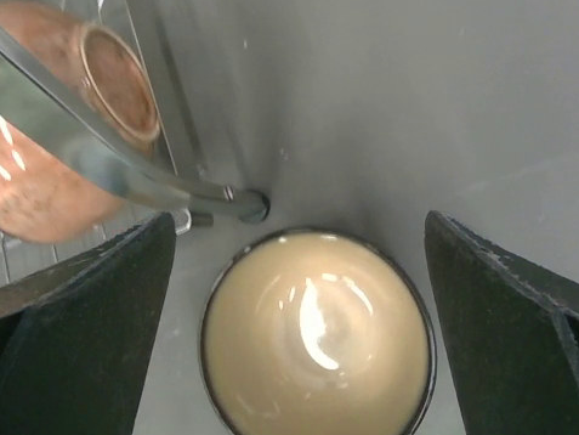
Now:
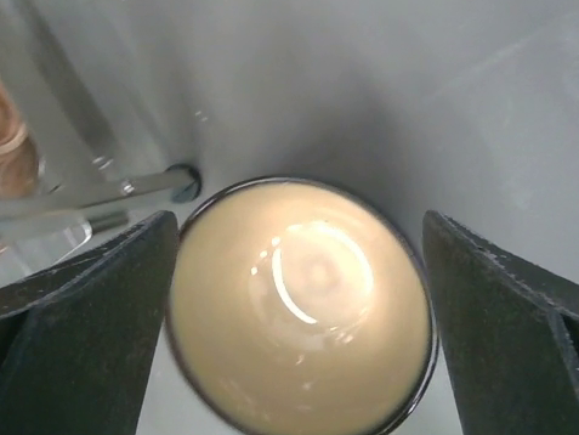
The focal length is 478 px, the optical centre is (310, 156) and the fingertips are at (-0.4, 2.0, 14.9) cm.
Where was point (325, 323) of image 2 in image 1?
[330, 368]
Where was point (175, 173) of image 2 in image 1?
[252, 195]
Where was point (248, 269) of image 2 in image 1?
[277, 303]
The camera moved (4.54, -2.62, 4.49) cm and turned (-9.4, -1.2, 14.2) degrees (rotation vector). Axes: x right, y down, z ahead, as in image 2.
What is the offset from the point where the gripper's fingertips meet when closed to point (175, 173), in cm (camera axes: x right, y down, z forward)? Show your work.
In image 1: (252, 195)
Lens distortion: small
Without the rotation = (252, 195) rotated by (9.4, 1.2, -14.2) degrees = (264, 129)
Shift in x = 264 − 175 = 89 px
Pixels from centre = 264 − 310 = -46 px
Depth = (focal length × move right − pixels from centre × move ahead) ÷ shift = (478 × 4.54 − (-46) × 4.49) ÷ 89 = (2170.12 − (-206.54)) ÷ 89 = 2376.66 ÷ 89 = 26.7 cm
Right of the camera = (x − centre x) × depth ÷ focal length = (175 − 310) × 26.7 ÷ 478 = -7.5 cm
Down from the camera = (y − centre y) × depth ÷ focal length = (173 − 156) × 26.7 ÷ 478 = 0.9 cm
Offset = (right, down, depth) − fingertips = (-7.5, 0.9, 26.7) − (-0.4, 2.0, 14.9) = (-7.1, -1.1, 11.8) cm
Would the fingertips close on that exact spot? no
